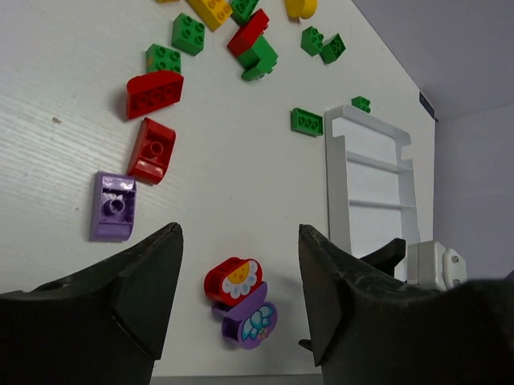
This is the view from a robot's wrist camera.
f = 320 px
Of the purple lego at x=115, y=190 and the green brick at x=188, y=36, the one farther from the camera is the green brick.
